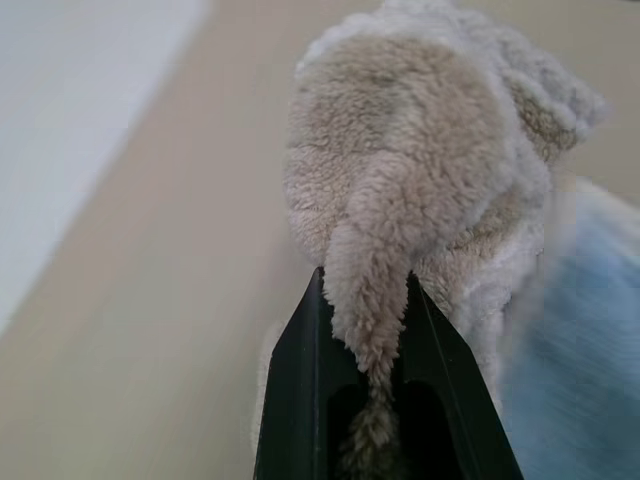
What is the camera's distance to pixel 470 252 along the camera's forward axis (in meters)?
0.090

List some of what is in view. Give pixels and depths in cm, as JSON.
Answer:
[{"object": "beige towel", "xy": [420, 180], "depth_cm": 6.5}]

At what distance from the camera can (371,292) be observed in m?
0.064

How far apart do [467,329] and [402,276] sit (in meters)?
0.036

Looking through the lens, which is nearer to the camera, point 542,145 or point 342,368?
point 342,368

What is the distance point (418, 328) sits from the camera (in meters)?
0.065

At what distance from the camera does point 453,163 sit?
65 millimetres

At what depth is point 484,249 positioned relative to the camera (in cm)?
9.0

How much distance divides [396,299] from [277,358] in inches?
0.84

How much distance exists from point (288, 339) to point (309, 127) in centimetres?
4.4

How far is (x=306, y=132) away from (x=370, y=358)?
4.8 centimetres

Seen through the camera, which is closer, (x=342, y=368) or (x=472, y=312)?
(x=342, y=368)

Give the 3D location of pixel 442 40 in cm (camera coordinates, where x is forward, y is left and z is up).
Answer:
(7.0, -2.3, 3.6)

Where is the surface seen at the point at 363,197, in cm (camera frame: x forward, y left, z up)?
(6.7, -0.8, 0.7)

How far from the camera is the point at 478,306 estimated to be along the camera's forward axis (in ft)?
0.303

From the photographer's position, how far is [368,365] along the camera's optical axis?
63 mm

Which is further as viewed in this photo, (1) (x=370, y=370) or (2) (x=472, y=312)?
(2) (x=472, y=312)

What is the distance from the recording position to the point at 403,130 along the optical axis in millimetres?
68
